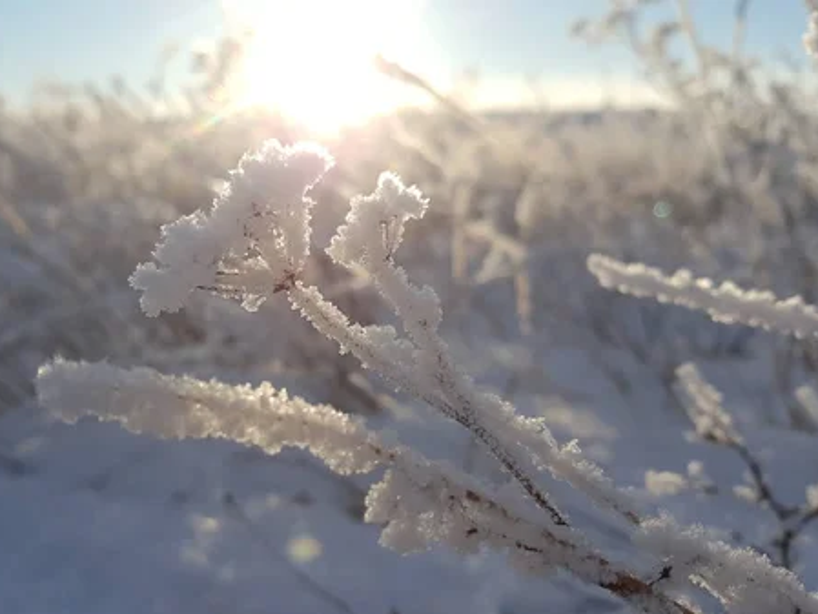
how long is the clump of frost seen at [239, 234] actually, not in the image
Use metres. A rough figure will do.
0.04 m.

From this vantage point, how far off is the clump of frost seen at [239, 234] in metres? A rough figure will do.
0.25 m.

